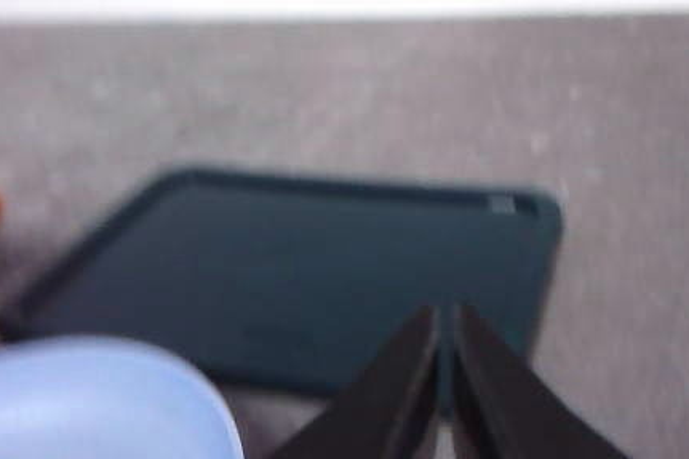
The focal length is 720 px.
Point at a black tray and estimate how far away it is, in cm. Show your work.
Location: (302, 271)
Edges: (47, 269), (546, 300)
Span in pixels = sqrt((546 - 47)^2 + (300 - 269)^2) = 500 px
Physical span ≈ 26.6 cm
Depth = focal length * physical span / span in pixels = 720 * 26.6 / 500 = 38.3 cm
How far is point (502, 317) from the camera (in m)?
0.33
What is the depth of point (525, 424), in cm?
8.2
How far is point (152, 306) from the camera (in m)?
0.36
